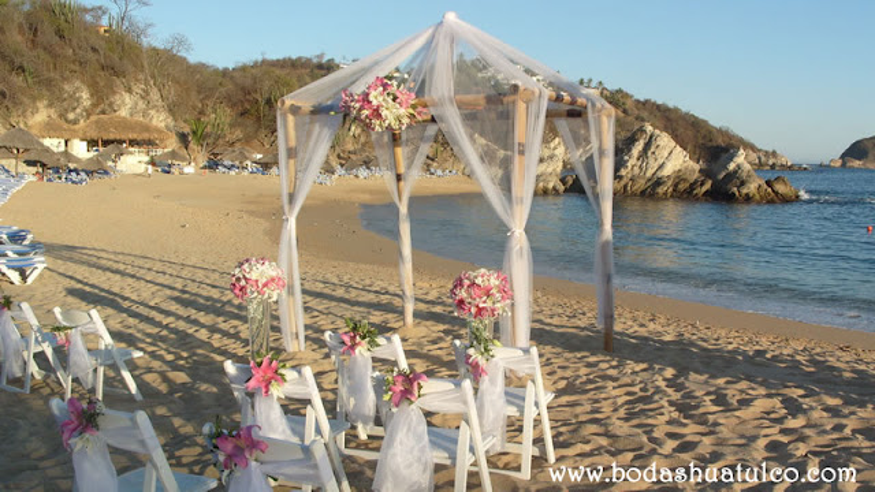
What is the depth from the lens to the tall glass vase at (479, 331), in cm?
530.5
